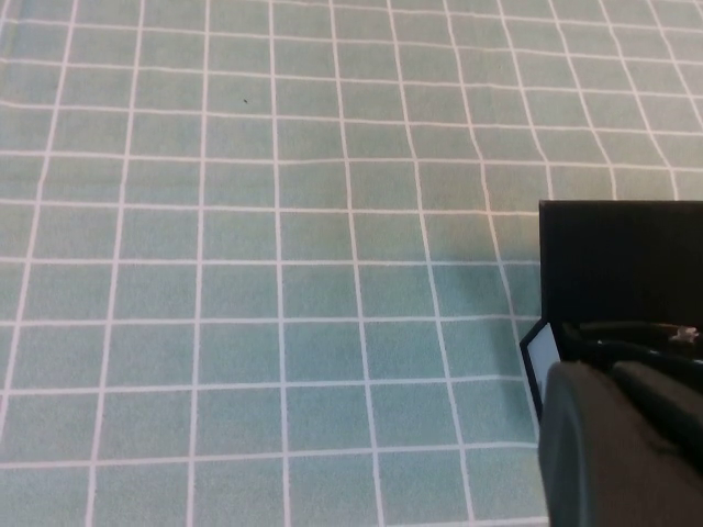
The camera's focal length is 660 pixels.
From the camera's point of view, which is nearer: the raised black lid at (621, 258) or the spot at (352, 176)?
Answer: That would be the raised black lid at (621, 258).
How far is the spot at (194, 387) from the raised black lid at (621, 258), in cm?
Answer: Estimated: 24.9 centimeters.
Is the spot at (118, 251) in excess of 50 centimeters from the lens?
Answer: No
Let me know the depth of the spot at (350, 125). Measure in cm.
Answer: 47.7 centimeters or so.
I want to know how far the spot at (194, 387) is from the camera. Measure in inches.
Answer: Looks like 14.4 inches.
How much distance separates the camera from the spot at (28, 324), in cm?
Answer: Roughly 37.3 centimeters.
